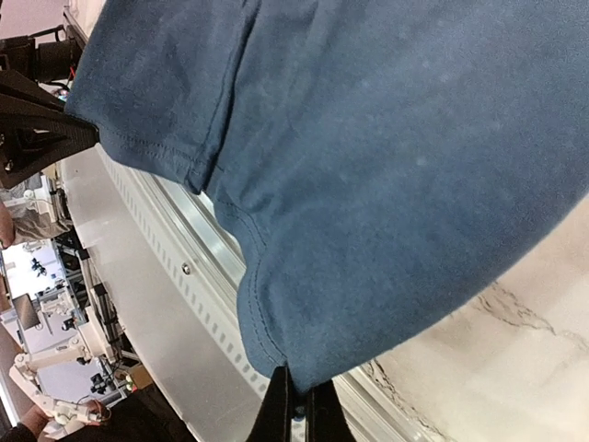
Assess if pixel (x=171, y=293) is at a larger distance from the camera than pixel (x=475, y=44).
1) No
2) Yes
2
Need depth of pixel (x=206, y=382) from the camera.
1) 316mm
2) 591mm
1
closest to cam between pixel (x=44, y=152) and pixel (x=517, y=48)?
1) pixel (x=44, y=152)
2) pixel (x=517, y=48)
2
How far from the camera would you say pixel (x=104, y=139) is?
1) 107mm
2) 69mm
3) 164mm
3
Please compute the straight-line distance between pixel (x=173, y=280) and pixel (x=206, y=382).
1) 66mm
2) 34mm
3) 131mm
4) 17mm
3
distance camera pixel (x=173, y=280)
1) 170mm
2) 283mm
2
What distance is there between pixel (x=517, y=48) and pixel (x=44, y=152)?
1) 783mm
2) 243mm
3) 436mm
2
